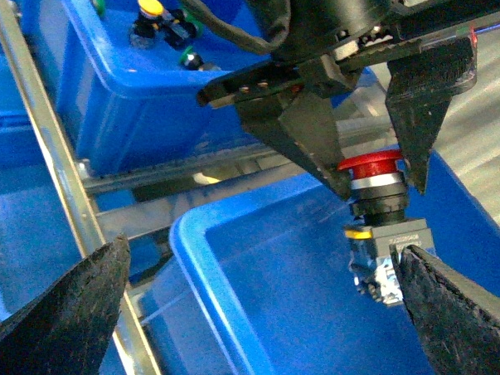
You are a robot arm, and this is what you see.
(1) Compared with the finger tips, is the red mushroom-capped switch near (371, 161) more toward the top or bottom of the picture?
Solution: Top
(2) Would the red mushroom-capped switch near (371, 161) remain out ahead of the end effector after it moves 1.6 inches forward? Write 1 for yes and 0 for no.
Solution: 1
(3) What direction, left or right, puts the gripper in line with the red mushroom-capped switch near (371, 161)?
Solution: Right
